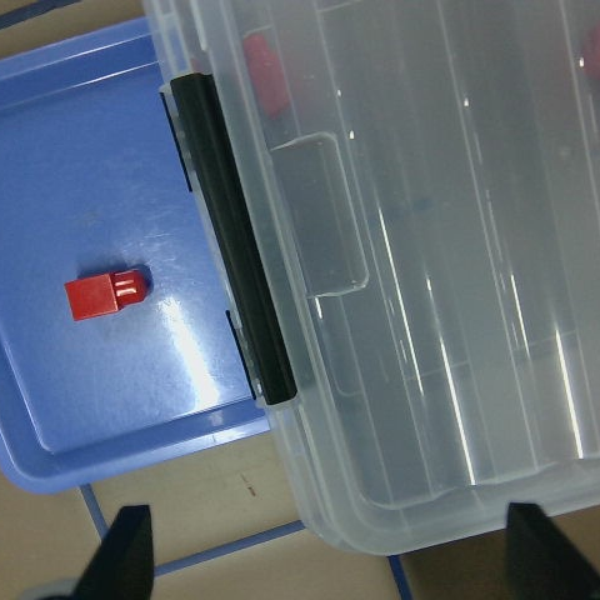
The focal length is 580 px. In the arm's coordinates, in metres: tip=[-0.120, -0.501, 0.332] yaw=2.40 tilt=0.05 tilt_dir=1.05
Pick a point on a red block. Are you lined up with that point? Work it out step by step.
Red block: at (99, 294)
Where the gripper would land: (306, 363)
Offset right in the picture ≈ -0.158 m
Offset up in the picture ≈ 0.021 m
Picture right, in the arm's axes = (cos(yaw), sin(yaw)) = (cos(2.40), sin(2.40)) = (-0.737, 0.675)
Picture up, in the arm's axes = (-sin(yaw), cos(yaw)) = (-0.675, -0.737)
Move = offset right × picture right + offset up × picture up = -0.158 × (-0.737, 0.675) + 0.021 × (-0.675, -0.737) = (0.102, -0.122) m
New position = tip + move = (-0.120, -0.501) + (0.102, -0.122) = (-0.018, -0.623) m
Length of the move = √(0.102² + (-0.122)²) = 0.159 m
Lined up (within 0.02 m)? 0.159 ≥ 0.02, so no
